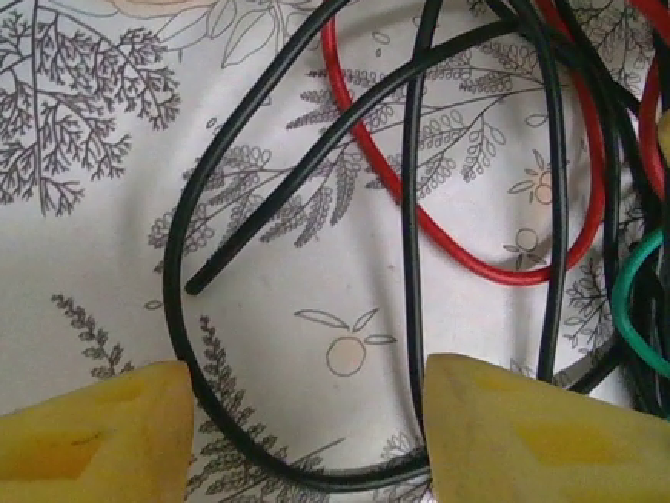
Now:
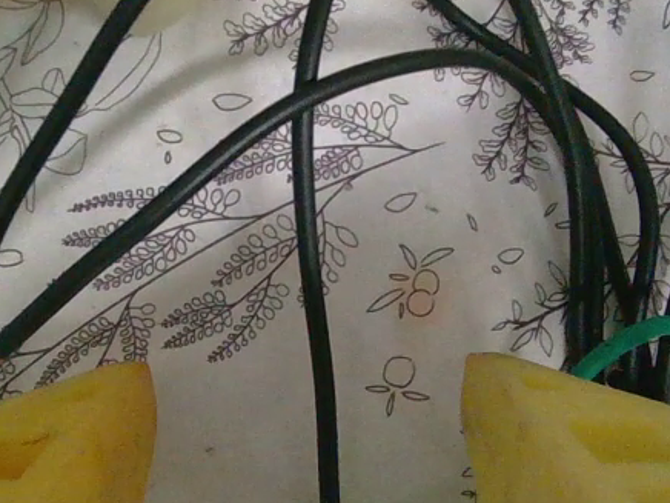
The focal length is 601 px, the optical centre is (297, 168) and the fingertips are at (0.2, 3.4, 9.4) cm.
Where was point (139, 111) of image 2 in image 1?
[361, 17]
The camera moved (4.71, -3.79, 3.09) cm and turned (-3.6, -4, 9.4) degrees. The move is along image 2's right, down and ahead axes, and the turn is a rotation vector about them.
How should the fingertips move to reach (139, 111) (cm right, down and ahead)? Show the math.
Same point in image 1: (361, 17)
Lens distortion: small
With the camera's turn undone = (361, 17) rotated by (3.6, 4, -9.4) degrees = (376, -37)
Disparity in x = 376 - 139 = 237 px
Pixels from centre = 376 - 297 = 79 px
Depth = (focal length × move right - pixels from centre × move ahead) / disparity = (601 × 4.71 - 79 × 3.09) / 237 = (2830.71 - 244.11) / 237 = 2586.6 / 237 = 10.9 cm
Right of the camera = (x - centre x) × depth / focal length = (139 - 297) × 10.9 / 601 = -2.9 cm
Down from the camera = (y - centre y) × depth / focal length = (111 - 168) × 10.9 / 601 = -1.0 cm
Offset = (right, down, depth) - fingertips = (-2.9, -1.0, 10.9) - (0.2, 3.4, 9.4) = (-3.1, -4.4, 1.5) cm
If I closed now, would that point be between the fingertips? no
